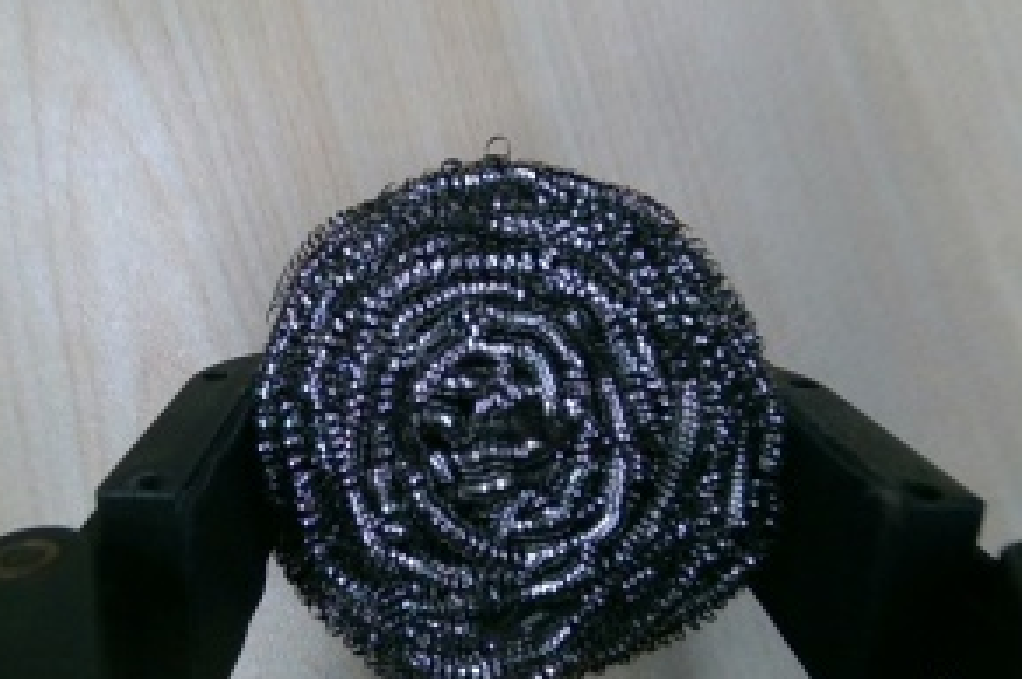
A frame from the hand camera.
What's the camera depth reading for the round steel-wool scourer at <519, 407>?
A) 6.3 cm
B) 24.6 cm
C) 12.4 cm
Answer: A
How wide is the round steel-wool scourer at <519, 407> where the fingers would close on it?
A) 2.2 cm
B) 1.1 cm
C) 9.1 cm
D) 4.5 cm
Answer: D
